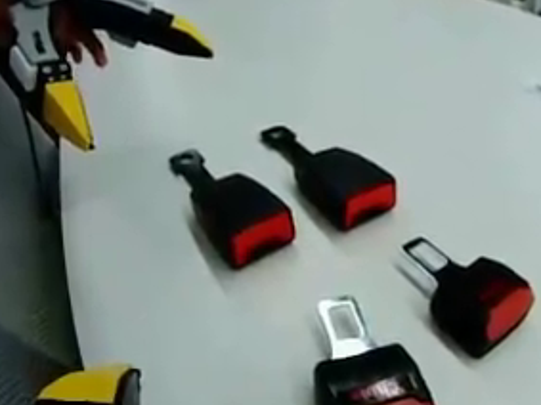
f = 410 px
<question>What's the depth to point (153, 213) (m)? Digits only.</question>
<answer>0.320</answer>
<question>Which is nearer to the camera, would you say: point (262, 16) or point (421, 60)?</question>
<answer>point (421, 60)</answer>
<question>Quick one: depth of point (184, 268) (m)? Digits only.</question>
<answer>0.273</answer>
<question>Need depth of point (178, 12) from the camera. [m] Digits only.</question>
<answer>0.922</answer>
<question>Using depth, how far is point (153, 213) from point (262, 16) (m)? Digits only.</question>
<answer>0.653</answer>
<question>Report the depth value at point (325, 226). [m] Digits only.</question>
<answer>0.295</answer>
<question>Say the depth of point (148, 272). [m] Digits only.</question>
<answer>0.270</answer>
